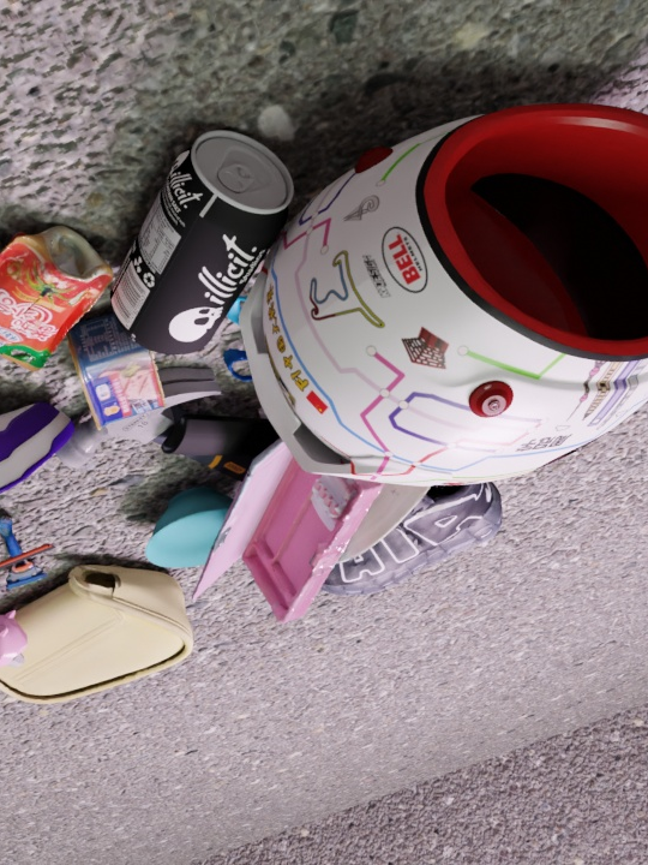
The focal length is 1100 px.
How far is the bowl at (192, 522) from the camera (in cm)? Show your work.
Endpoints: (206, 486), (168, 568)
Real size: about 9.2 cm
Size in the image = sqrt((206 - 168)^2 + (568 - 486)^2) = 90 px
Depth = focal length * real size / size in the image = 1100 * 9.2 / 90 = 112.4 cm
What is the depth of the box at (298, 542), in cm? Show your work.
Endpoints: (344, 478), (278, 620)
Real size: about 14.5 cm
Size in the image = sqrt((344 - 278)^2 + (620 - 478)^2) = 157 px
Depth = focal length * real size / size in the image = 1100 * 14.5 / 157 = 101.6 cm
